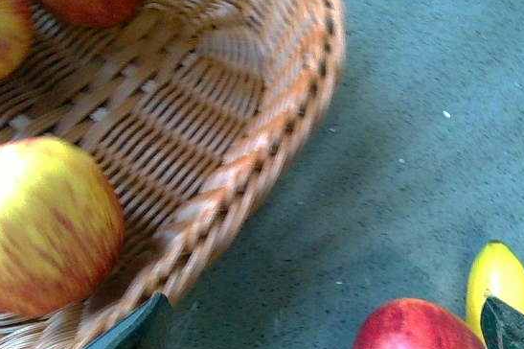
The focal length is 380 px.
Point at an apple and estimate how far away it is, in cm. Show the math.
Pixel: (53, 219)
Opposite edges: (53, 137), (53, 311)
Apparent size = 311 − 137 = 174 px
True size ≈ 7.2 cm
Distance from the camera = focal length × true size / apparent size = 380 × 7.2 / 174 = 15.7 cm
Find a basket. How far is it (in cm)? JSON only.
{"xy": [193, 99], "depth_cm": 23.8}
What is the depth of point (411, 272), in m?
0.263
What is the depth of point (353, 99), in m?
0.286
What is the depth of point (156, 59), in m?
0.239
